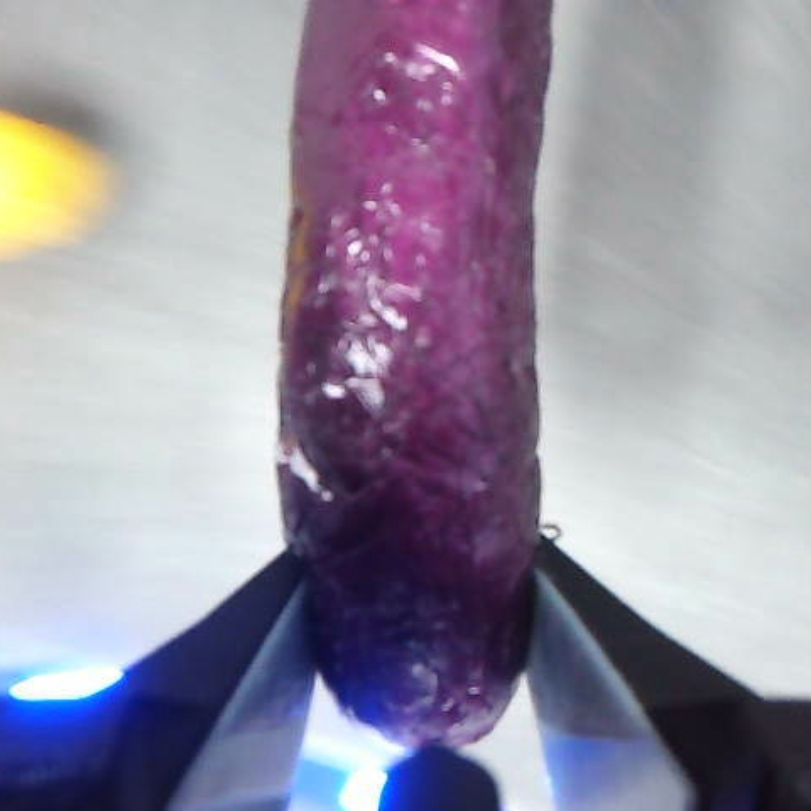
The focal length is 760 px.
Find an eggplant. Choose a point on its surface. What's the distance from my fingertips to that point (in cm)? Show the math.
Where the fingertips would meet: pixel (431, 585), depth ~ 12.3 cm
Eggplant: pixel (414, 372), depth ~ 9.5 cm
Forward = object depth - fingertip depth = 9.5 - 12.3 = -2.8 cm
Right of the fingertips ~ -0.2 cm
Down from the fingertips ~ -3.3 cm
Total distance = sqrt(forward**2 + right**2 + down**2) = sqrt((-2.8)**2 + (-0.2)**2 + (-3.3)**2) = 4.3 cm
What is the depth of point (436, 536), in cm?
9.9
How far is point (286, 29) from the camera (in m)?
0.215
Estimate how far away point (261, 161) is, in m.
0.223
